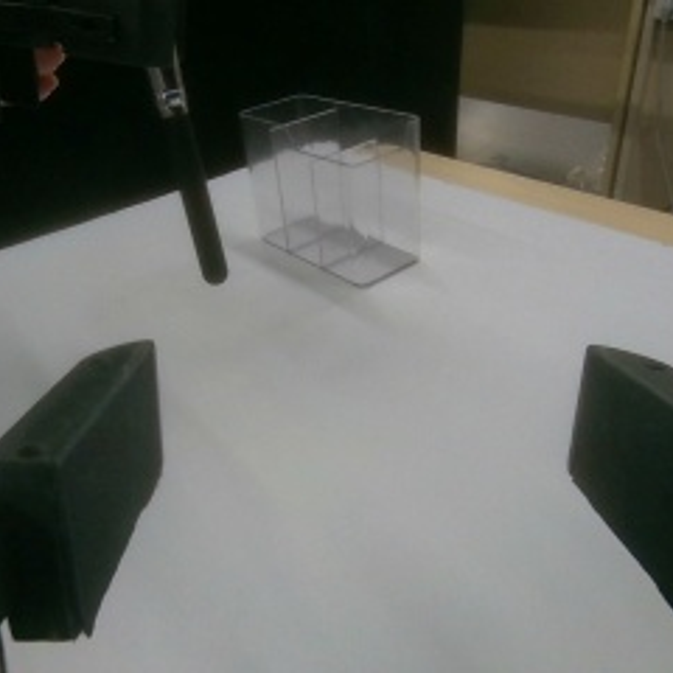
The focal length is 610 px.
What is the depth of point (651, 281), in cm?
38.9
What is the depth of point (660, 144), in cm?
164.2
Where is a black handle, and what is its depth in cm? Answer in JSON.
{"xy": [192, 192], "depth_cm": 25.8}
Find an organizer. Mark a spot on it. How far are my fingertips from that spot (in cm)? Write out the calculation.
Where the fingertips would meet: at (358, 371), depth ≈ 11.2 cm
Organizer: at (329, 186), depth ≈ 39.4 cm
Ahead = object depth - fingertip depth = 39.4 - 11.2 = 28.2 cm
Right of the fingertips ≈ 0.4 cm
Down from the fingertips ≈ -10.3 cm
Straight-line distance = sqrt(ahead^2 + right^2 + down^2) = sqrt(28.2^2 + 0.4^2 + (-10.3)^2) = 30.0 cm
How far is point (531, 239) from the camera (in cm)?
45.3
